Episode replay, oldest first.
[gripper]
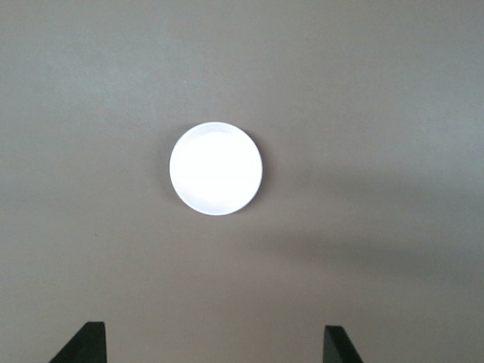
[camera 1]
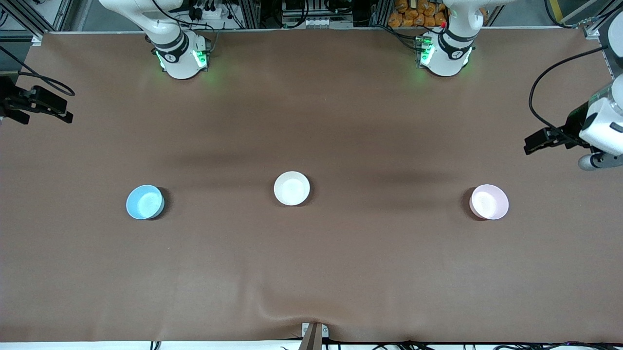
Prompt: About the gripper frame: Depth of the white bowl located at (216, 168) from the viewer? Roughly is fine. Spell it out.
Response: fifty-two centimetres

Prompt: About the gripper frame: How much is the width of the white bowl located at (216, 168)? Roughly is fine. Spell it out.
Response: twelve centimetres

